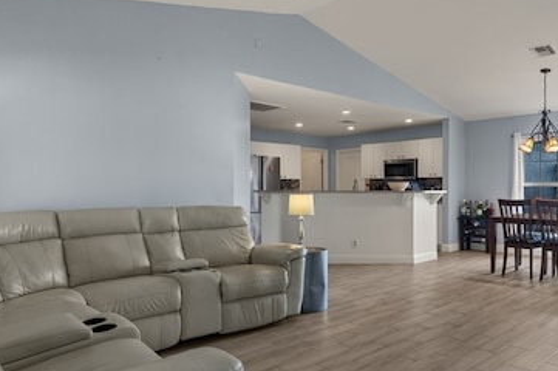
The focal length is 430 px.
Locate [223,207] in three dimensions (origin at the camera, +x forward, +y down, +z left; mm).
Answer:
(4176, 211, 509)

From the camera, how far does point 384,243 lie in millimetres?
6215

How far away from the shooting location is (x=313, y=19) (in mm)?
5047

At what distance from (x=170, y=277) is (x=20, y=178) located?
149 centimetres

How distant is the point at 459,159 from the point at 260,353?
5.96m

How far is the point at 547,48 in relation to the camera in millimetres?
4719

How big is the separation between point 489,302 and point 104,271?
3508 mm

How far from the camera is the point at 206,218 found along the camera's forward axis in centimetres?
405

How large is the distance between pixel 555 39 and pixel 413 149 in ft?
12.1

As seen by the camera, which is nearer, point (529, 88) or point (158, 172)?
point (158, 172)

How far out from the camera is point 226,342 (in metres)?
3.31

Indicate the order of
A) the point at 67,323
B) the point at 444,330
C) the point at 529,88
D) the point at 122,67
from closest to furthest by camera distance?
1. the point at 67,323
2. the point at 444,330
3. the point at 122,67
4. the point at 529,88

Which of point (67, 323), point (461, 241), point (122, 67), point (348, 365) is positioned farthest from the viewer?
point (461, 241)

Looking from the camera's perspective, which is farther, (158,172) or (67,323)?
(158,172)

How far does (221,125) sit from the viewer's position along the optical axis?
4575 millimetres

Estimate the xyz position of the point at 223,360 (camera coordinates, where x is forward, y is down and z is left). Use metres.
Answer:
(1.33, 0.53, 0.16)

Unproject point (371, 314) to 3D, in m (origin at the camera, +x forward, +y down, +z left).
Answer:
(3.85, 1.16, -0.85)

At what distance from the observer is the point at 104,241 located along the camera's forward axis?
138 inches

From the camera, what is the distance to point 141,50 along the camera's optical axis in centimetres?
411

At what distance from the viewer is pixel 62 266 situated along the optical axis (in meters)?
3.30

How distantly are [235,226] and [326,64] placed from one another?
8.05 ft

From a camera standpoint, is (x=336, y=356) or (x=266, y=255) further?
(x=266, y=255)

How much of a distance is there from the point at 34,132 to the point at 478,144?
6.84 m
